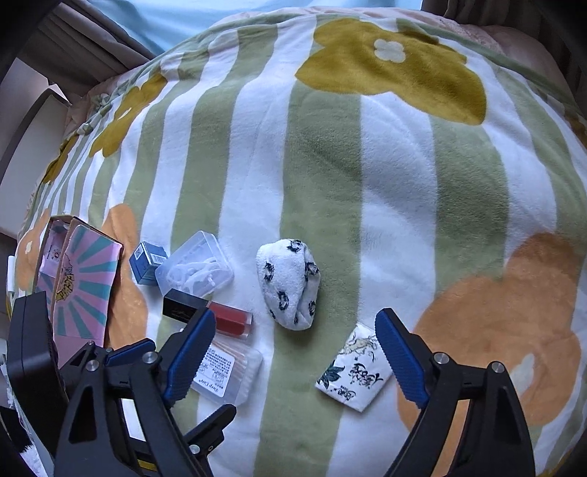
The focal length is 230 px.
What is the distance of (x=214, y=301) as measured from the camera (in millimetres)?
209

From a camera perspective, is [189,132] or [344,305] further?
[189,132]

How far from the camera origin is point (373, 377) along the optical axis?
0.143 meters

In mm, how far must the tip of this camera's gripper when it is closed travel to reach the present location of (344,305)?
63

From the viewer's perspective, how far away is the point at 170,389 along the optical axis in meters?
0.057

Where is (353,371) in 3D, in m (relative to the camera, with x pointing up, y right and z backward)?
(-0.092, 0.045, -0.148)

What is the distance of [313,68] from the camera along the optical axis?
0.212 m

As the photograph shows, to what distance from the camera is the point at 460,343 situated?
140 millimetres

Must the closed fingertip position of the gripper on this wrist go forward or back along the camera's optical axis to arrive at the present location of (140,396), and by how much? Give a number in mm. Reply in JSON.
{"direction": "back", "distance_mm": 82}

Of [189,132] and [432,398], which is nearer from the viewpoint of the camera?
[432,398]

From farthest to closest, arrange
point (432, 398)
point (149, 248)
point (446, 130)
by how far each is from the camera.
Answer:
1. point (149, 248)
2. point (446, 130)
3. point (432, 398)

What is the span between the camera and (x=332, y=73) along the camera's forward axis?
19.9 cm

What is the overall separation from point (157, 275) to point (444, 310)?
0.917 ft

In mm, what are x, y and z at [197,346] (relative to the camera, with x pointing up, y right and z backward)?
(-43, -43, -86)

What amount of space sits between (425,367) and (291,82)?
10.77 inches

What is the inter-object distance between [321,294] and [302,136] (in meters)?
0.145

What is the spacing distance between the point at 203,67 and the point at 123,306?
439 mm

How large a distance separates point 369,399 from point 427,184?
180 mm

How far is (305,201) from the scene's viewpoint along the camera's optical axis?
0.194m

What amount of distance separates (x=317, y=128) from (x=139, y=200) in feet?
0.868

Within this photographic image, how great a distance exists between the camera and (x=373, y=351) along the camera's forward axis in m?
0.148

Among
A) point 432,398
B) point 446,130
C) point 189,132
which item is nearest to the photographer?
point 432,398

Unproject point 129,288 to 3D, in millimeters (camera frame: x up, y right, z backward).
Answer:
(-51, -221, -239)

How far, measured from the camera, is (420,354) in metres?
0.072

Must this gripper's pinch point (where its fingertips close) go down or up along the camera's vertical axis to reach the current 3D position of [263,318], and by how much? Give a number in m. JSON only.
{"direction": "down", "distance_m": 0.024}

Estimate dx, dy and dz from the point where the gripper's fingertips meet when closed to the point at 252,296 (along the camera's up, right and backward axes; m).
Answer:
(-0.006, -0.039, -0.070)

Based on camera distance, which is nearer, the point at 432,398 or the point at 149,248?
the point at 432,398
